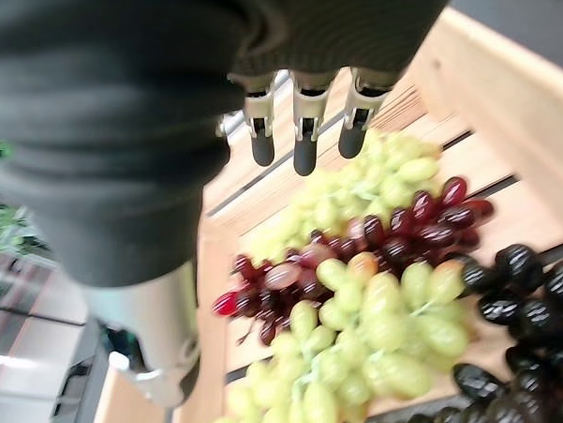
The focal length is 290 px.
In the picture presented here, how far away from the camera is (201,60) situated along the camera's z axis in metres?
0.053

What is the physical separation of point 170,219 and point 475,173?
29.1cm

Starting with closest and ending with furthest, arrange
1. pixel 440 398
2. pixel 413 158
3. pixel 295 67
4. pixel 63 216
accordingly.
1. pixel 63 216
2. pixel 295 67
3. pixel 440 398
4. pixel 413 158

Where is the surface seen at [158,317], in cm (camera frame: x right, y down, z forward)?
(-3.1, 2.7, 7.3)

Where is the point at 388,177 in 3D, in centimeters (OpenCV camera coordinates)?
(9.4, -3.0, 27.2)

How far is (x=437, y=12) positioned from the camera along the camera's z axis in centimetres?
7.3

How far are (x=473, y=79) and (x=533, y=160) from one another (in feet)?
0.240

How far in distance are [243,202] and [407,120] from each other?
23.2 centimetres

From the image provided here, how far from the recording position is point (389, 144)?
0.943ft

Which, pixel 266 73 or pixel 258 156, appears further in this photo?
pixel 258 156

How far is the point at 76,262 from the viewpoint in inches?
2.41

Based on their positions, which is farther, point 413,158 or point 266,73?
point 413,158

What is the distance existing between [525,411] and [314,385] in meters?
0.107

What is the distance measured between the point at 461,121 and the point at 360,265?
203 mm

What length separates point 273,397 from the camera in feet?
0.673

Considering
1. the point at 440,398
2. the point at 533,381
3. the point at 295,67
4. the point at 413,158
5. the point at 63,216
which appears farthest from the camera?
the point at 413,158

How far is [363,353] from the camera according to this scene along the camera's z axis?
0.593 feet

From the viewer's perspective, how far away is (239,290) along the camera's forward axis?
277 millimetres

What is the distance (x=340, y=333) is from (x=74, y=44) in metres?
0.207

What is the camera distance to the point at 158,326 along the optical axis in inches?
2.92

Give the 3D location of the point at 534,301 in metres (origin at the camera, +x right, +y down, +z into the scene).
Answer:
(0.134, 0.048, 0.164)

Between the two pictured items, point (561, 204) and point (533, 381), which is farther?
point (561, 204)

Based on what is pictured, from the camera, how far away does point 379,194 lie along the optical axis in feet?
0.894
